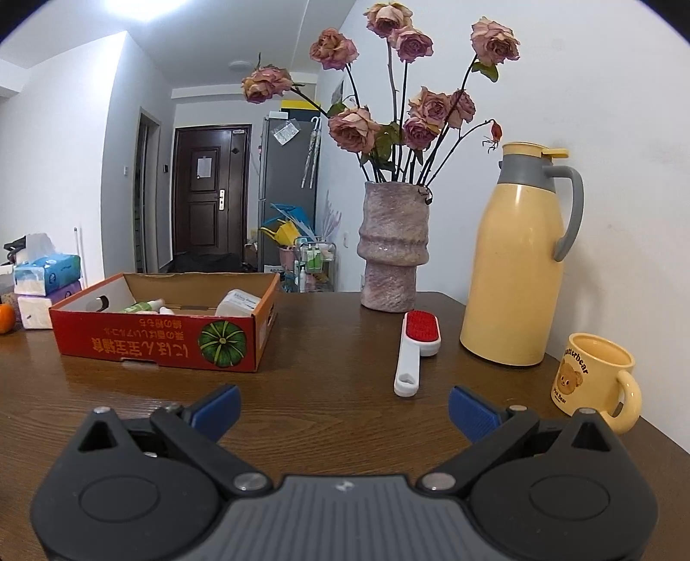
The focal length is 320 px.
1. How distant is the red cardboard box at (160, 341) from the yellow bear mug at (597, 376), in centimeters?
The distance is about 51.0cm.
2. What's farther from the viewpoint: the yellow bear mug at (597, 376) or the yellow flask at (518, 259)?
It would be the yellow flask.
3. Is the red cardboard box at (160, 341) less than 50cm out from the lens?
yes
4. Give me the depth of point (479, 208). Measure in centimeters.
Maybe 73.9cm.
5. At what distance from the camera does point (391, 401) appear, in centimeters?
33.7cm.
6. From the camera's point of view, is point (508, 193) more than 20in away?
no
